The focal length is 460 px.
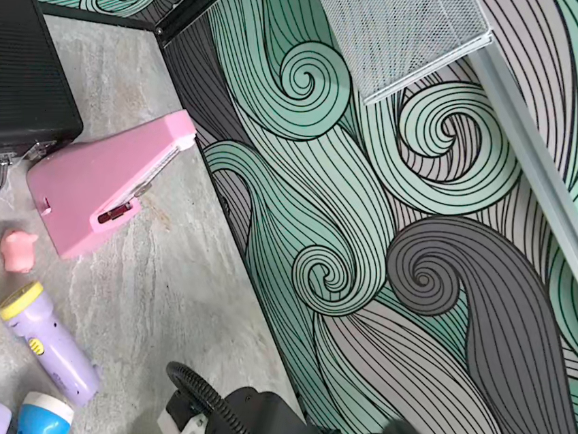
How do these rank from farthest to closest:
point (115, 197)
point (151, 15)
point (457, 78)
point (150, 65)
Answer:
point (151, 15) > point (150, 65) > point (457, 78) > point (115, 197)

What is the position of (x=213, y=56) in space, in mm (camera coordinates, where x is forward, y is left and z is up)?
(809, 138, 273)

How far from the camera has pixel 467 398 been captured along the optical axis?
0.756 meters

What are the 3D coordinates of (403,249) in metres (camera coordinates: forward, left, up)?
(0.750, -0.156, -0.042)

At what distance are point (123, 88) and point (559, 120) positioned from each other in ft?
1.847

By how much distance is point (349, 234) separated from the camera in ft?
2.547

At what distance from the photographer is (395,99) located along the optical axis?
27.87 inches

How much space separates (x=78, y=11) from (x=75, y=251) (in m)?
0.392

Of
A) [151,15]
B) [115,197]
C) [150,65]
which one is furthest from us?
[151,15]

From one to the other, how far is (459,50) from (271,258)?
1.382ft

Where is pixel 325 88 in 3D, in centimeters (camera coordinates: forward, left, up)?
(74.1, -5.0, 18.8)

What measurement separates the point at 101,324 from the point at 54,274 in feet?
0.257

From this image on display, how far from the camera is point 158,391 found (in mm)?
546

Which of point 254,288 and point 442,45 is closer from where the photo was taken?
point 442,45

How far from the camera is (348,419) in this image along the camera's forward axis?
2.768 feet

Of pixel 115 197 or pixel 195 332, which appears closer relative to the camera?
pixel 115 197

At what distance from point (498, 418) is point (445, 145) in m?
0.357

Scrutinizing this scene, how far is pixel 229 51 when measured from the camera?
0.795 metres

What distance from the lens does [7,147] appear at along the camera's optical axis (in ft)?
1.352

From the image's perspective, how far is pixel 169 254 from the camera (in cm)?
63.0

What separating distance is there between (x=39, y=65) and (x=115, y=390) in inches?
13.90

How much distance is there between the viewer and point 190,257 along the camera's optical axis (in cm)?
66.7

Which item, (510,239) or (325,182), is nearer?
(510,239)
